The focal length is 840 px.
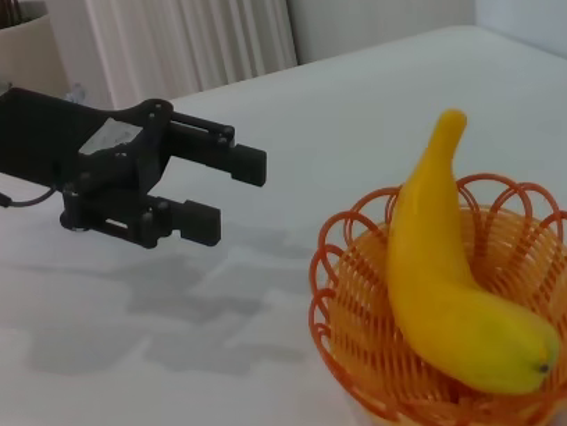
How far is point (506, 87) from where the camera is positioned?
2.155ft

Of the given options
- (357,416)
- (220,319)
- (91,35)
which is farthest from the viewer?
(91,35)

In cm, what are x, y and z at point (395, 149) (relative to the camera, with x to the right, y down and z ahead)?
(7.9, -4.4, 58.6)

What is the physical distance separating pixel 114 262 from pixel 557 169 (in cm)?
27.8

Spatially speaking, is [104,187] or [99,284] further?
[99,284]

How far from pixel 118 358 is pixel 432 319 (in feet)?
0.56

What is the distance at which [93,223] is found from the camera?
0.40 m

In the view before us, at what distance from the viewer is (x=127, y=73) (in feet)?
5.57

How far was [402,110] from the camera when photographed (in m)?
0.65

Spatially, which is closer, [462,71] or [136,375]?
[136,375]

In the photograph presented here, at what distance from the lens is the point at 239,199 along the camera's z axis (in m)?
0.56

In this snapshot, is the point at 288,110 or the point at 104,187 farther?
the point at 288,110

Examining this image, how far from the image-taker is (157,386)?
0.40m

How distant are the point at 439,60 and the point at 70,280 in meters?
0.40

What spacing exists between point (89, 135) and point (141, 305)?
10.1 centimetres

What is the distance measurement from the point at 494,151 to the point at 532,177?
0.05 metres

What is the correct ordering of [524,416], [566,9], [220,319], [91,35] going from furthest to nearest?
[91,35], [566,9], [220,319], [524,416]

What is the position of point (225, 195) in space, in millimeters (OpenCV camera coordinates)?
(-39, -12, 569)

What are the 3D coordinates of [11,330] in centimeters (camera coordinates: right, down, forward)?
(-14.3, 6.2, 46.6)

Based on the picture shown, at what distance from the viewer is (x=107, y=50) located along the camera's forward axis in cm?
167.4

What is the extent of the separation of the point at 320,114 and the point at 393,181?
0.490ft

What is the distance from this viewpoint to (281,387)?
1.248 feet

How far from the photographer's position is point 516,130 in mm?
580
